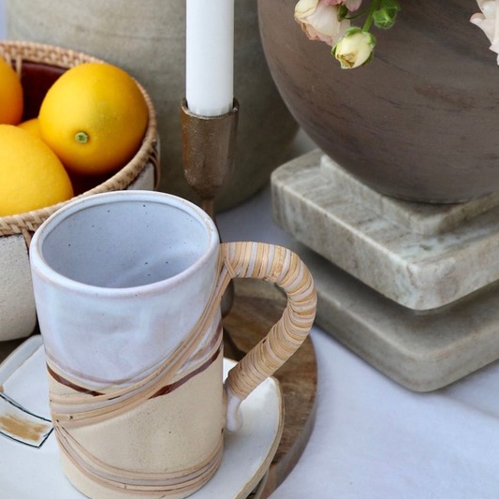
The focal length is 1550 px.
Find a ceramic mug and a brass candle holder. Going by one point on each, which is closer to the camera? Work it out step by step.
Ceramic mug: at (151, 339), depth ≈ 64.7 cm
Brass candle holder: at (210, 163), depth ≈ 74.6 cm
Depths: 64.7 < 74.6
Answer: ceramic mug
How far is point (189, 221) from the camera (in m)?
0.679
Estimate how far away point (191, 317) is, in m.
0.654
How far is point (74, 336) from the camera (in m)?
0.648
